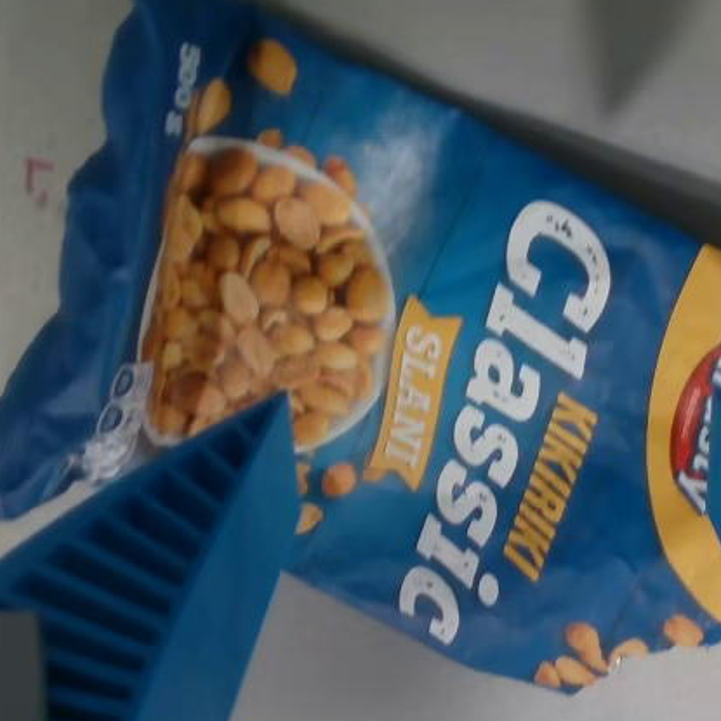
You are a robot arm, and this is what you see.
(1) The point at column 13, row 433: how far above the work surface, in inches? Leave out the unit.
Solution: 1.6
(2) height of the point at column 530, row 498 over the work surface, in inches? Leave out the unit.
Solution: 0.8
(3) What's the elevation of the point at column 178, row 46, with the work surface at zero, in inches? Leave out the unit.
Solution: 1.1
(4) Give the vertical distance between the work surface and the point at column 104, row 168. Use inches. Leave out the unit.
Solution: 1.3
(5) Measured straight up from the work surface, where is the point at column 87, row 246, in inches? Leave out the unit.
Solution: 1.5
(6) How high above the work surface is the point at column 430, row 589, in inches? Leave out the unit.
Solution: 0.8
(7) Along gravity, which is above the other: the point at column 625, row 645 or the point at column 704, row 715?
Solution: point at column 625, row 645
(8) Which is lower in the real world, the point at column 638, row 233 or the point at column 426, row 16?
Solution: point at column 426, row 16
